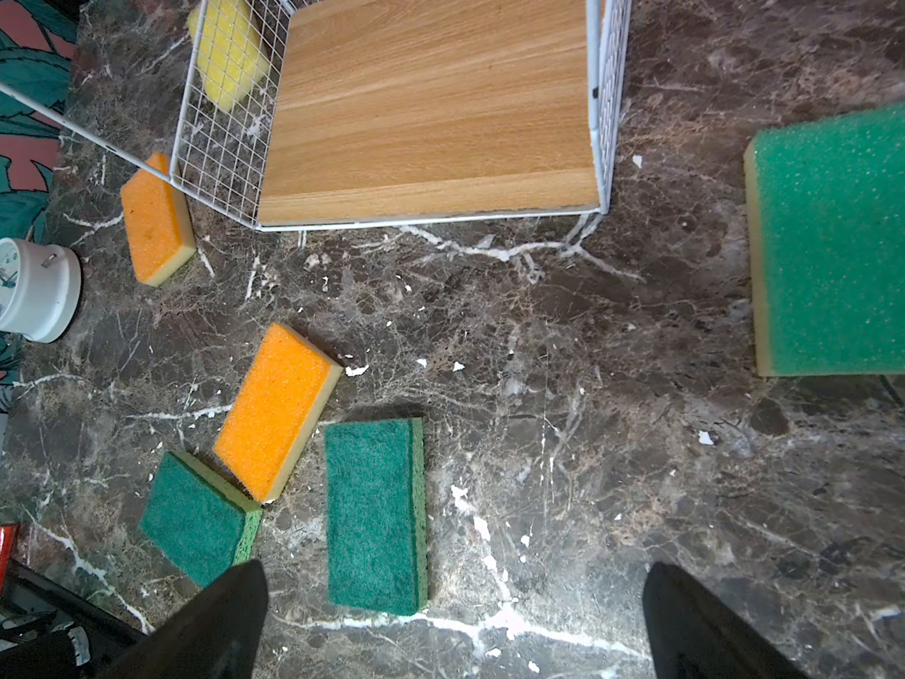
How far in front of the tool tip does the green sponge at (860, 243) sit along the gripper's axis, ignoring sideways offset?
12.5 centimeters.
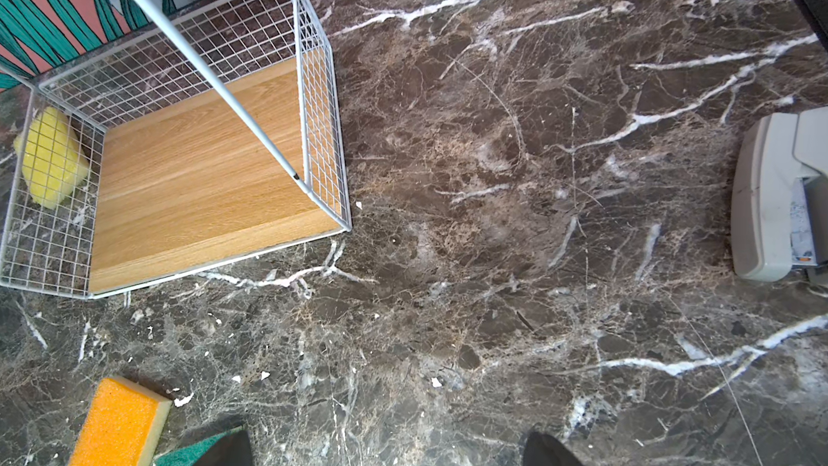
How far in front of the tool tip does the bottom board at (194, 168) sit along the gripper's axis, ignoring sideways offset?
30.2 centimeters.
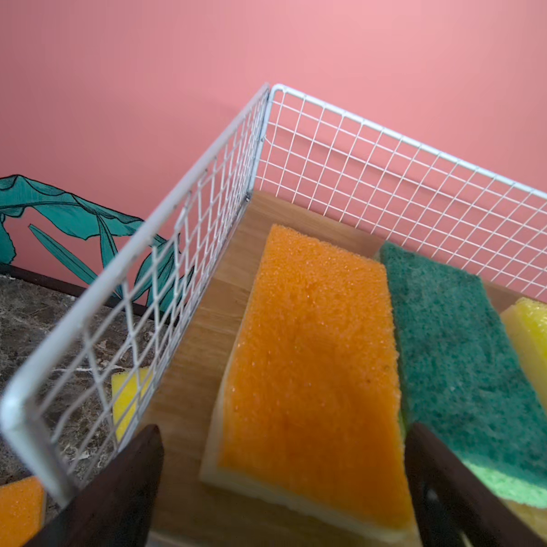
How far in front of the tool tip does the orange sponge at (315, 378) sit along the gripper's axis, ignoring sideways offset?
2.0 centimeters.
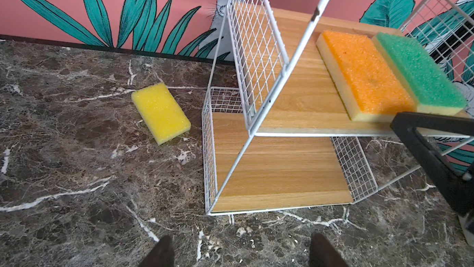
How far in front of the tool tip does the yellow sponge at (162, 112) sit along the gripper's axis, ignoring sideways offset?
34.4 centimeters.
